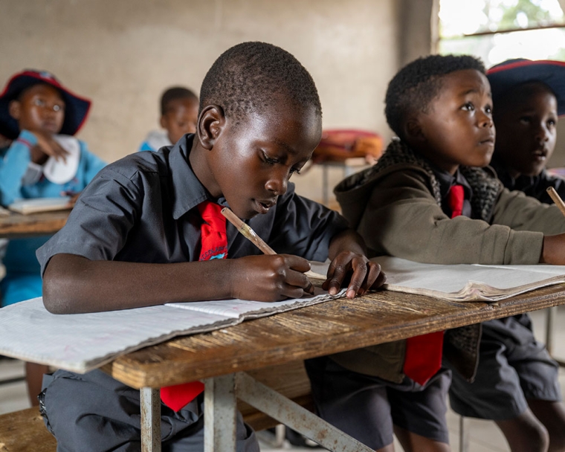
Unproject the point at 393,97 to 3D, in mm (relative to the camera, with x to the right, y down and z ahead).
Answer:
(301, -349, 1701)

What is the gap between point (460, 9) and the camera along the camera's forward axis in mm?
5547

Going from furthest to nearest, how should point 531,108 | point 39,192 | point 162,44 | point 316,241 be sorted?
point 162,44
point 39,192
point 531,108
point 316,241

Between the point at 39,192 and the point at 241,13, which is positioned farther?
the point at 241,13

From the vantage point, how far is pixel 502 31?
5.16 m

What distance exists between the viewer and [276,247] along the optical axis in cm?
139

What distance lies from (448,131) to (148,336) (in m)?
1.04

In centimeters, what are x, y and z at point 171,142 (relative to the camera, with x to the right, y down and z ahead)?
(-64, -48, 362)

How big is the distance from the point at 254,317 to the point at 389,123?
1.03 meters

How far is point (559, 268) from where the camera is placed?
1.21 m

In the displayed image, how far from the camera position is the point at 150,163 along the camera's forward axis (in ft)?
3.76

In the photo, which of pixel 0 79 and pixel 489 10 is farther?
pixel 489 10

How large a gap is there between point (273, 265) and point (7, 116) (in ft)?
8.23

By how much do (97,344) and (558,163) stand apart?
185 centimetres

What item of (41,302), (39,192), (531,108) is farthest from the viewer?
(39,192)

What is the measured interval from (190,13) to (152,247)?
14.3ft

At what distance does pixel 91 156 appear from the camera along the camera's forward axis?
3012mm

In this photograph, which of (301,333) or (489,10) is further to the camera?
(489,10)

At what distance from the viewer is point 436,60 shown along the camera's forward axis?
1.62m

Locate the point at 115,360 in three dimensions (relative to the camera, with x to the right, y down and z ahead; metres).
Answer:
(-0.19, 0.15, 0.71)

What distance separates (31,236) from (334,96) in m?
4.20

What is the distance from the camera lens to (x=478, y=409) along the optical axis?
1.73 metres

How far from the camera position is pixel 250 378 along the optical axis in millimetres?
874
